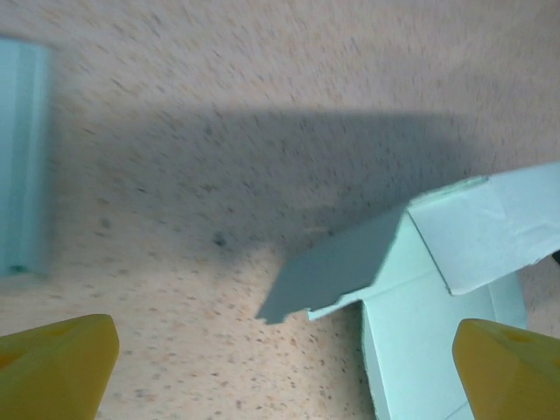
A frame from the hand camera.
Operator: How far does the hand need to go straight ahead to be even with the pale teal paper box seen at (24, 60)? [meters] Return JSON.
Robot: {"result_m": 0.090}
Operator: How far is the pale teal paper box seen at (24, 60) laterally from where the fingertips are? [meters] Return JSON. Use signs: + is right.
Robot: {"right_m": -0.114}
